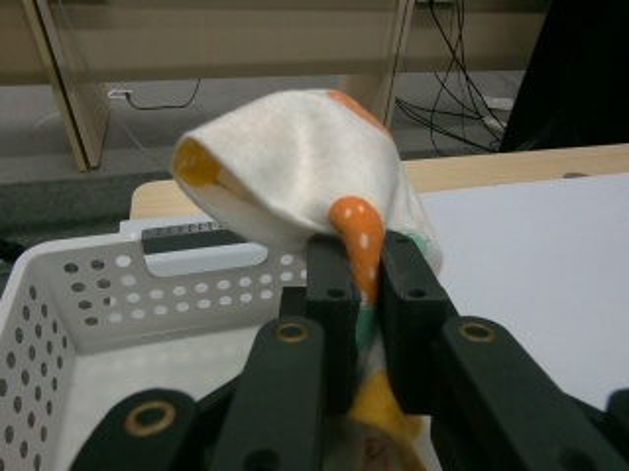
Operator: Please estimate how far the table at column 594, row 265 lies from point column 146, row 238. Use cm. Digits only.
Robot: 38.5
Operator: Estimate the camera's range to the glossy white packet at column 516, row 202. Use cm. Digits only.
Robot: no glossy white packet in view
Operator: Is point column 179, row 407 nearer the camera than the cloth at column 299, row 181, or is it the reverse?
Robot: point column 179, row 407
